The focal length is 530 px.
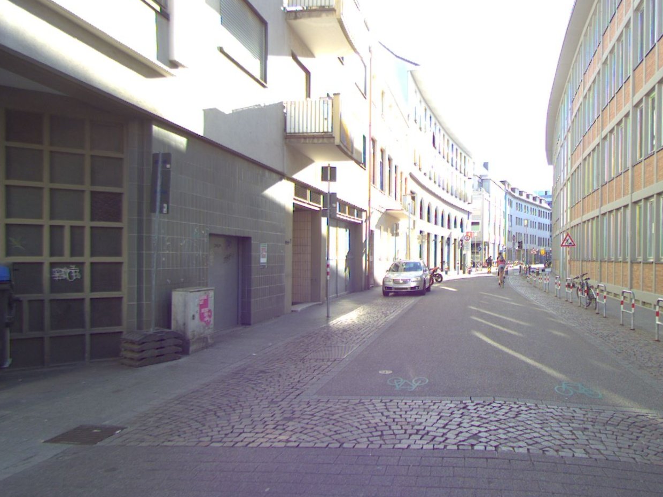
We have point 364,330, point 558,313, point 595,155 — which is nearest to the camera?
point 364,330

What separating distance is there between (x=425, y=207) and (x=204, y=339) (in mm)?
41176

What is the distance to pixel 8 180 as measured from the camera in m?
7.65

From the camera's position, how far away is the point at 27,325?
773 cm

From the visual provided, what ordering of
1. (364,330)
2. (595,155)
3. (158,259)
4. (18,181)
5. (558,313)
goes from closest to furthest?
(18,181), (158,259), (364,330), (558,313), (595,155)

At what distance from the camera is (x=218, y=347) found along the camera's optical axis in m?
9.22

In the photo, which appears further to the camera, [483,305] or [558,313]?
[483,305]

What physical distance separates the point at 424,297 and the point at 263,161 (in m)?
9.15

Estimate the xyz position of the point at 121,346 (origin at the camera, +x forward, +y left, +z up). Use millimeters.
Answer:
(8032, 3014, -1373)

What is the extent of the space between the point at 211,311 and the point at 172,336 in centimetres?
116

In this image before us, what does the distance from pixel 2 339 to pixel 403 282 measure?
51.9ft

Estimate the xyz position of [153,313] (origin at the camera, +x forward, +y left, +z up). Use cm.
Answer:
(820, 262, -93)

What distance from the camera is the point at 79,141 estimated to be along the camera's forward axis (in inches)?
319

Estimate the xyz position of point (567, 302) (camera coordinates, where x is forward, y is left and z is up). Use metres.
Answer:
(17.26, -8.01, -1.76)

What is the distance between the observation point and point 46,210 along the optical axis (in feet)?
25.9

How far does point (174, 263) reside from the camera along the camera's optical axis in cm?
911

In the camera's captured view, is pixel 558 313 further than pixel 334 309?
No

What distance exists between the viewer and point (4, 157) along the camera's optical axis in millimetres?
7631

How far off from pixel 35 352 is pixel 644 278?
1664 centimetres

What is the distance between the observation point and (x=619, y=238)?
19.7 meters

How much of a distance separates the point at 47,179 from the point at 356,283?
1705 centimetres

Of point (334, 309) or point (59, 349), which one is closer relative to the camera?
point (59, 349)

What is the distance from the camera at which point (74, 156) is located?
8085mm
